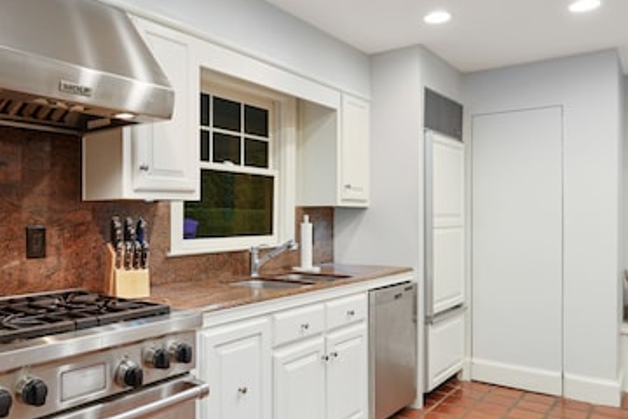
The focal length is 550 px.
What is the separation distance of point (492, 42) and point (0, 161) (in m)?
3.13

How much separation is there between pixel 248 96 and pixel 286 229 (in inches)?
35.0

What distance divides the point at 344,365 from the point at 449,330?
1419 millimetres

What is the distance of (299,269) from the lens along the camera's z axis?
3486mm

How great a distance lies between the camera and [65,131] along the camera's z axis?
2.19 meters

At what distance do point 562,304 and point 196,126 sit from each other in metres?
3.02

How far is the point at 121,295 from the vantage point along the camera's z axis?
2.21 metres

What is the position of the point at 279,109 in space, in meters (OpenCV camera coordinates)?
(-0.24, -0.65, 3.59)

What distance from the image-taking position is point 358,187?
3.77 meters

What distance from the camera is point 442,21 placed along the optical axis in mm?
3410

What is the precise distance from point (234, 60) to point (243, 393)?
5.22 ft

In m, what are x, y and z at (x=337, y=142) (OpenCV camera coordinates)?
(0.14, -0.43, 3.58)

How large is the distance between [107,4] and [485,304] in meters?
3.47

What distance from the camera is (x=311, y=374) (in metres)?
2.63

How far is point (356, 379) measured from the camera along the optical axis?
9.89ft

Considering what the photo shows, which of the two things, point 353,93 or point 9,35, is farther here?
point 353,93

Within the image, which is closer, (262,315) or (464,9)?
(262,315)

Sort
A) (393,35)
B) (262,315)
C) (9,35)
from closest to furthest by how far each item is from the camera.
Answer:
1. (9,35)
2. (262,315)
3. (393,35)

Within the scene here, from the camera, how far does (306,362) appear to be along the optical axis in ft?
8.52

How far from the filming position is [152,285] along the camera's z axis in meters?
2.60

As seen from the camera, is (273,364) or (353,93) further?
(353,93)

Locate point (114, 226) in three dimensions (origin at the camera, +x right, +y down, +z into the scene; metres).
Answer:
(-0.88, 0.07, 2.31)

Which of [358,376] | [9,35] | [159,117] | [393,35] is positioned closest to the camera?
[9,35]
